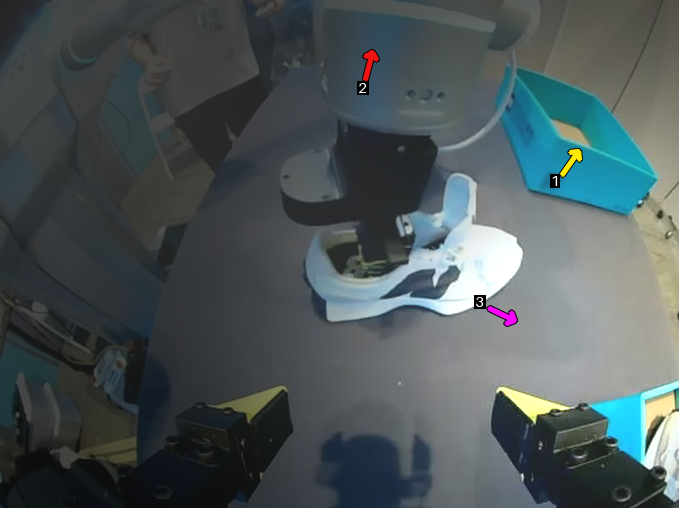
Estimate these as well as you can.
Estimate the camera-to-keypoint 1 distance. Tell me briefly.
That's 0.349 m.
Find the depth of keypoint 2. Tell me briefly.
That's 0.122 m.
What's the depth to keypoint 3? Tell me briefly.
0.337 m, roughly.
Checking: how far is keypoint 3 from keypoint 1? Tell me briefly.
Best guess: 0.329 m.
